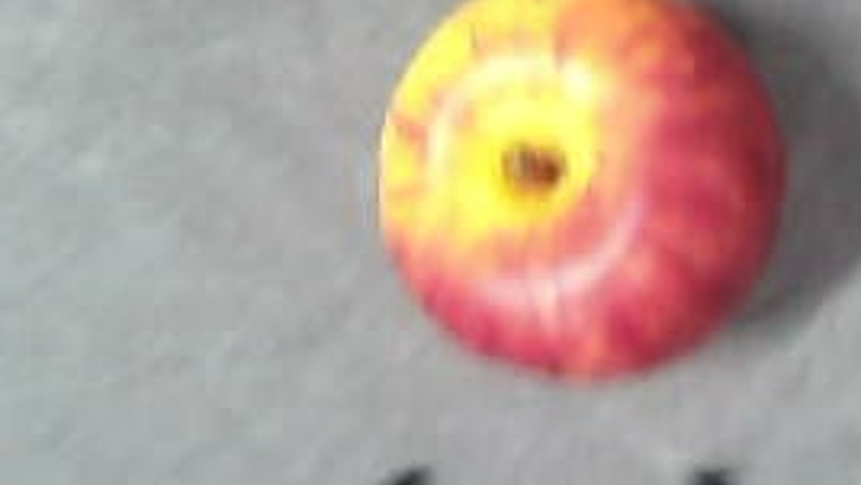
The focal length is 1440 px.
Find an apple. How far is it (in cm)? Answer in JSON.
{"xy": [579, 175], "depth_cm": 24.9}
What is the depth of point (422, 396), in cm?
30.9
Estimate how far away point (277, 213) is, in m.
0.323
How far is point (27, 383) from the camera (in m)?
0.330
